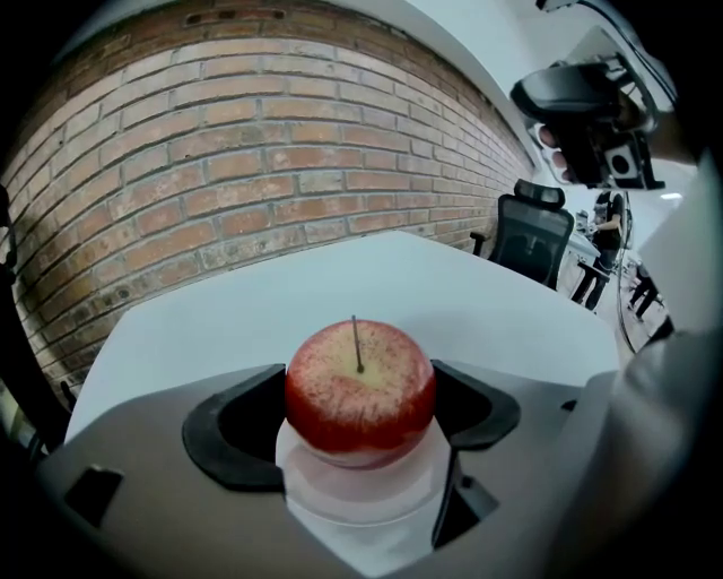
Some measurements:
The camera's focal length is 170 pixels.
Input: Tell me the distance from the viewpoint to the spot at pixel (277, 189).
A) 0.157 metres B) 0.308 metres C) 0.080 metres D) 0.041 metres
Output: B
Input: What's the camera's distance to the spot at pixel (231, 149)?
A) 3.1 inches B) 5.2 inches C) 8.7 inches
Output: C
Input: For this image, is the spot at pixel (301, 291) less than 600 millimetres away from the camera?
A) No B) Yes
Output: B
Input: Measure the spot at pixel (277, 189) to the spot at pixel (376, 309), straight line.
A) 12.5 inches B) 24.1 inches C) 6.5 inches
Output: A
